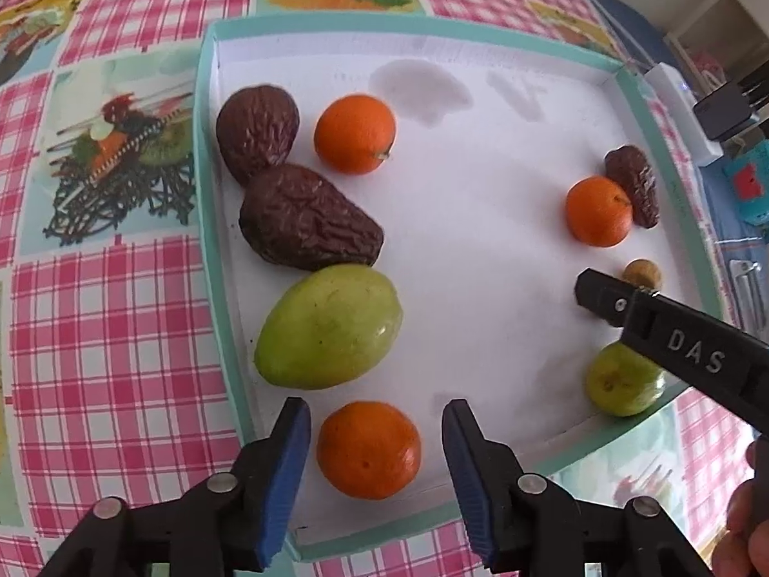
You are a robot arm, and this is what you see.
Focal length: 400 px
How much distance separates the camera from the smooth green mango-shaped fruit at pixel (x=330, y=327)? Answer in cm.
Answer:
11.9 cm.
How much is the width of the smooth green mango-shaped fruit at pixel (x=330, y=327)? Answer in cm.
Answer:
3.6 cm.
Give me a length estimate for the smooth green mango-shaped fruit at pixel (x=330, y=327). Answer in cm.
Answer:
5.2 cm.
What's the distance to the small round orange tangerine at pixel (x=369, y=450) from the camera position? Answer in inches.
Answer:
4.7 in.
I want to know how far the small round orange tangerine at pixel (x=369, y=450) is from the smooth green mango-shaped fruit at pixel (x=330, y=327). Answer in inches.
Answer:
1.6 in.
